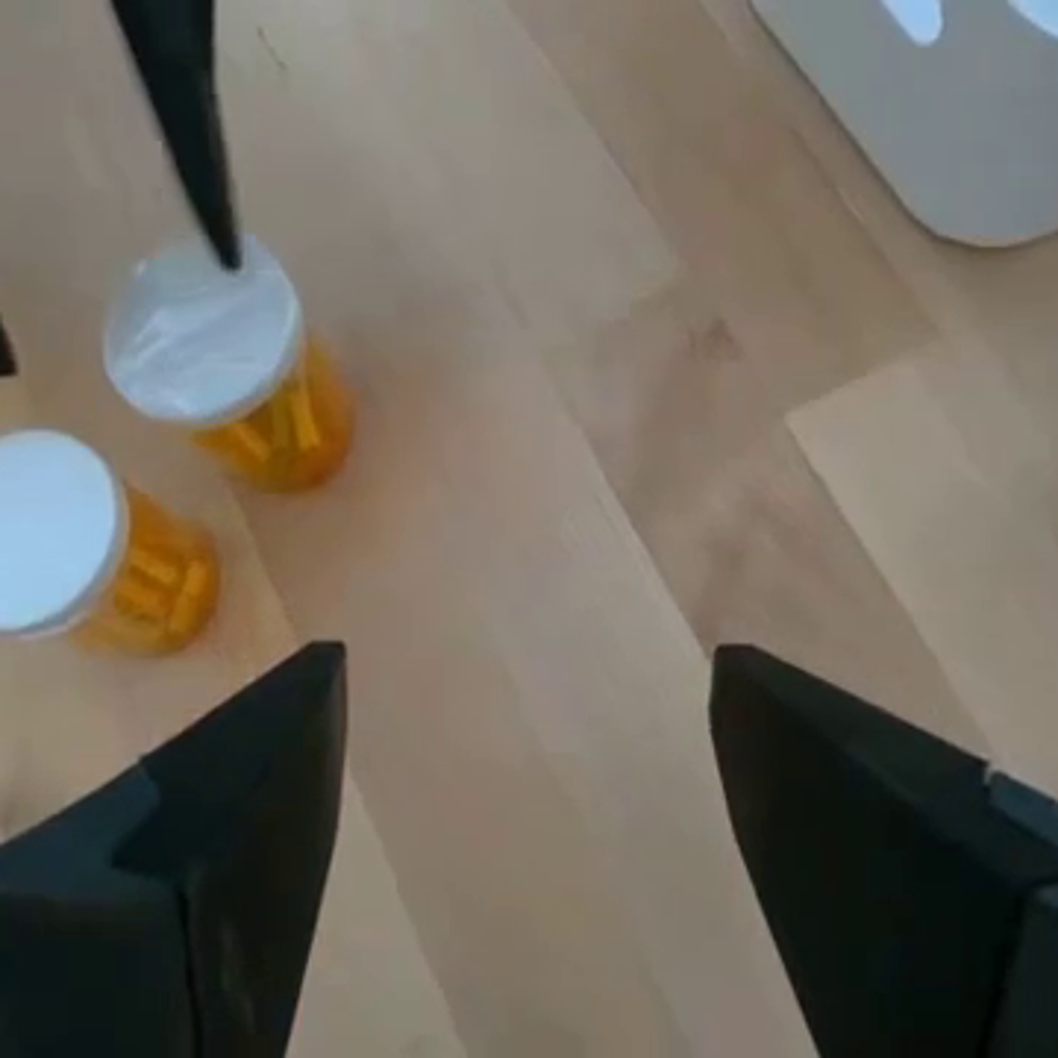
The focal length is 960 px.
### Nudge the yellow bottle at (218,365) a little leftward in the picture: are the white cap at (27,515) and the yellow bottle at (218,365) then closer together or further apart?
closer together

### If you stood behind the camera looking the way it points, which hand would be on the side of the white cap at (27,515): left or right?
left

